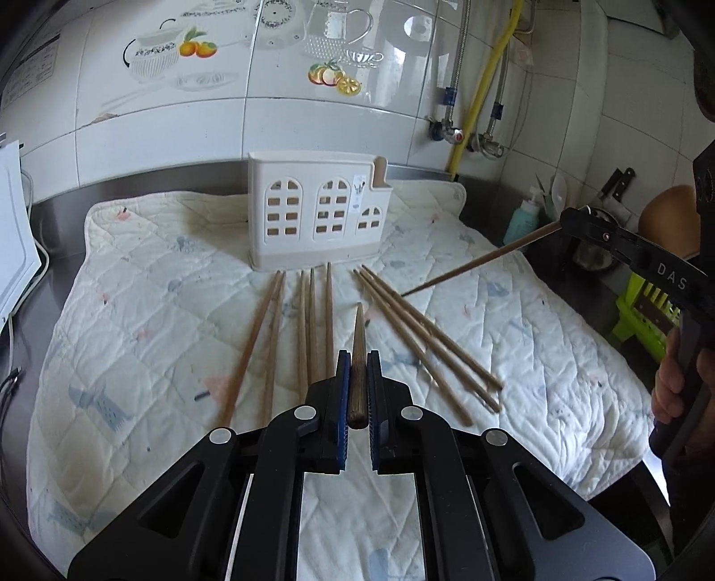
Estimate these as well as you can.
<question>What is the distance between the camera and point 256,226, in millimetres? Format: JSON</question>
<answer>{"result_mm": 305}</answer>
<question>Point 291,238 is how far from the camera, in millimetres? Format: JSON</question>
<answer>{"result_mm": 331}</answer>
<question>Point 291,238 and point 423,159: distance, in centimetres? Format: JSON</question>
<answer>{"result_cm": 38.1}</answer>
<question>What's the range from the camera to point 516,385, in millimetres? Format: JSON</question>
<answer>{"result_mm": 242}</answer>
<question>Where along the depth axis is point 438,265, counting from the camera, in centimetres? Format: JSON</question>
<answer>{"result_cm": 42.4}</answer>
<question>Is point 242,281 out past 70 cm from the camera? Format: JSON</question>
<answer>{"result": false}</answer>
